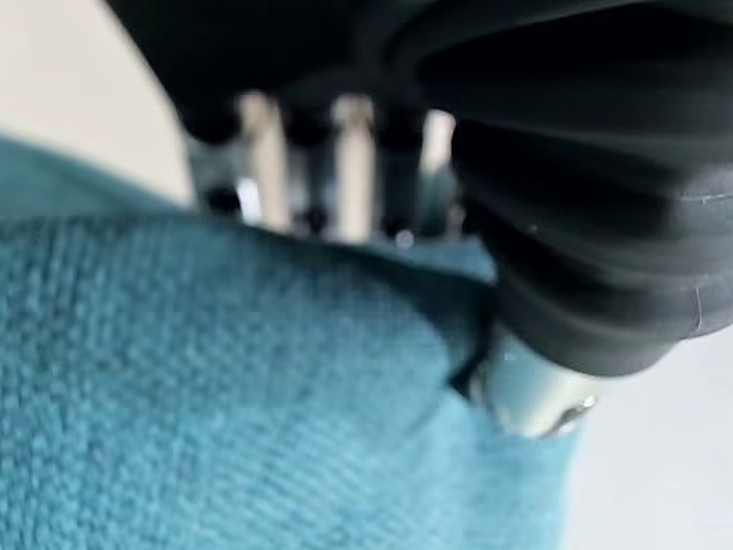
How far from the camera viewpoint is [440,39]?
6.3 centimetres

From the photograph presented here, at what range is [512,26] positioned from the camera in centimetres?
5.4

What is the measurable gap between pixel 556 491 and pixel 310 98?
10.0 centimetres

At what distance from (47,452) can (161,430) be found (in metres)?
0.02

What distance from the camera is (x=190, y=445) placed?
0.08 meters

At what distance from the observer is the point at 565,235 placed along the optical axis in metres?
0.06

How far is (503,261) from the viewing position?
0.07m

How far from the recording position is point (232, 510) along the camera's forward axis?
0.08m

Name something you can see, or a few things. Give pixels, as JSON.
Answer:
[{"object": "teal fabric", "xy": [157, 440]}]

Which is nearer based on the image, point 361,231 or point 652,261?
point 652,261

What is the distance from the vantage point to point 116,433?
77 mm

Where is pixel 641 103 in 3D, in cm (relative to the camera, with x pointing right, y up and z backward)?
(2.7, 1.7, -4.8)

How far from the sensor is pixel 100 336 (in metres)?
0.08

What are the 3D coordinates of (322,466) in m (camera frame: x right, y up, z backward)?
(-0.008, -0.036, -0.086)

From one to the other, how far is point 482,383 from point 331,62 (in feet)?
0.21

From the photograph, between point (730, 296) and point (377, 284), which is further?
point (377, 284)

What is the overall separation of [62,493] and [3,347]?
25 mm
